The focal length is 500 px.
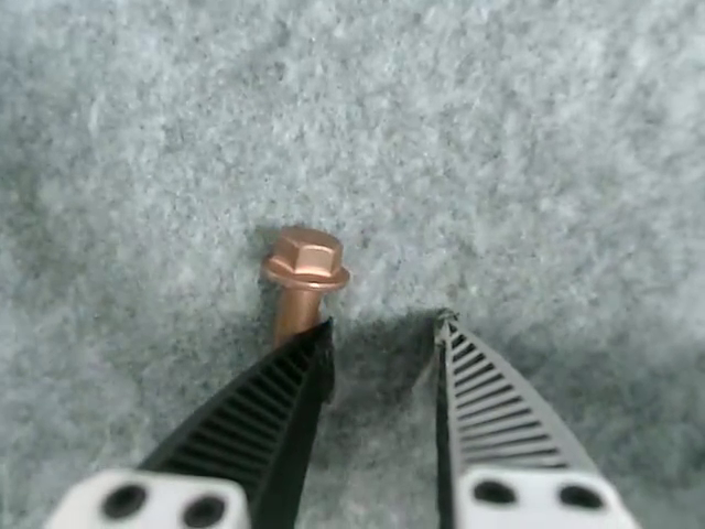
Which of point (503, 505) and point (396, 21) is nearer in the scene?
point (503, 505)

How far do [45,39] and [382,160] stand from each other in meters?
0.09

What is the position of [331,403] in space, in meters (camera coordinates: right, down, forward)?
(-0.005, 0.036, 0.127)

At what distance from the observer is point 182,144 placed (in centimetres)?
11.9

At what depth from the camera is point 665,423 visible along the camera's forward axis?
0.387 feet

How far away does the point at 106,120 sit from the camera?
0.393 feet

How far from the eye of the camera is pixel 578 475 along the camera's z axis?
7.3cm

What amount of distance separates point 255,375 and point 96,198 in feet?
0.20

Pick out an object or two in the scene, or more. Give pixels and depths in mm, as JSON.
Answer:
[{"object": "copper bolt", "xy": [303, 269], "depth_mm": 106}]

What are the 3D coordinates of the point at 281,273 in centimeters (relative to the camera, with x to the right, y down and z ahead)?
(-1.5, 0.2, 10.7)

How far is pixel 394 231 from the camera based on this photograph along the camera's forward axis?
0.381ft

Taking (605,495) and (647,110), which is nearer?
(605,495)

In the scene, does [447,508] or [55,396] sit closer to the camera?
[447,508]

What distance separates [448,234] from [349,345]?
0.04 meters

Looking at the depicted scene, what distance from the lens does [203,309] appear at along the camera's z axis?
0.416 feet

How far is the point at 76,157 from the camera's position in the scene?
4.83 inches

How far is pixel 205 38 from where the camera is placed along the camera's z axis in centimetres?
11.3
